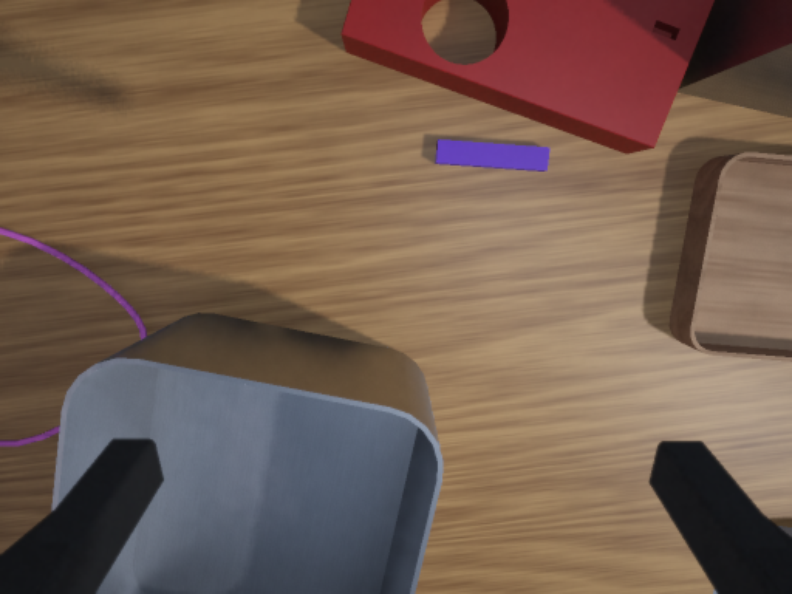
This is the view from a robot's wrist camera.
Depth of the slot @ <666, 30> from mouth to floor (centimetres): 0.8 centimeters
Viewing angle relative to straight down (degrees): 10 deg
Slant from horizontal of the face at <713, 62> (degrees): 90 deg
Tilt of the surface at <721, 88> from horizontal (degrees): 90 deg
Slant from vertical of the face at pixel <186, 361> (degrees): 2 deg
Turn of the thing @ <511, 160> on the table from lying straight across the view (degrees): 4 deg
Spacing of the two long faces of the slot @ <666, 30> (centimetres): 0.6 centimeters
